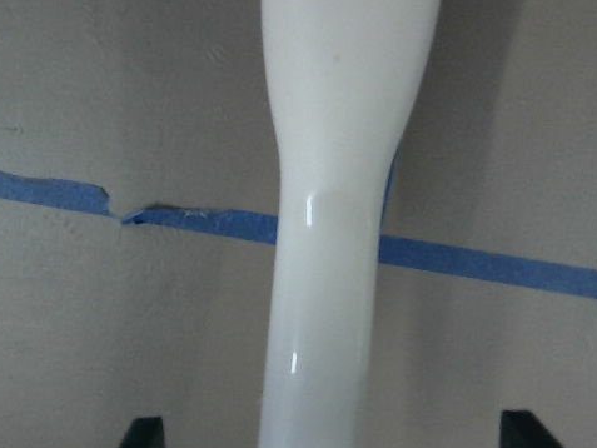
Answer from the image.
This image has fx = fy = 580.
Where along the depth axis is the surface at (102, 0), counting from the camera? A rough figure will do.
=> 0.17 meters
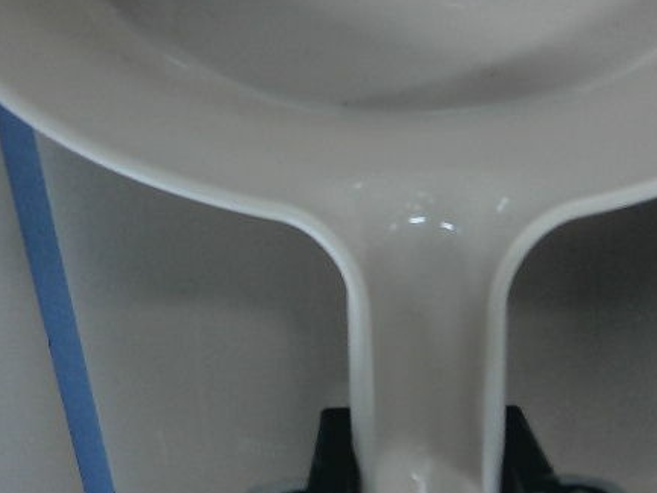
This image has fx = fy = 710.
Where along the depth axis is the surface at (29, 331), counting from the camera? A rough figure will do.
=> 0.22 meters
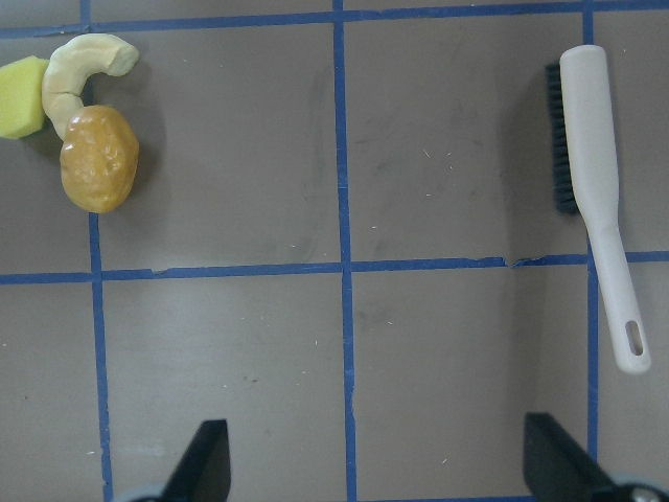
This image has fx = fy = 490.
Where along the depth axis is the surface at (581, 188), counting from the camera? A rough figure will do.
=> 0.41 meters
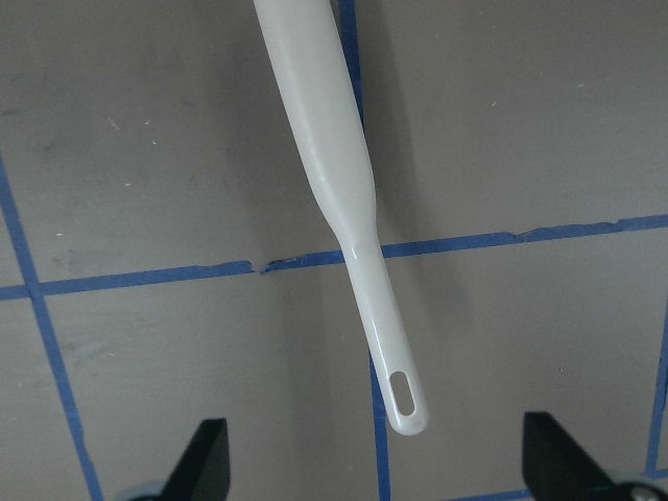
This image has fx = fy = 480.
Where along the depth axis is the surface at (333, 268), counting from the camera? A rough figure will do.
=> 0.35 meters
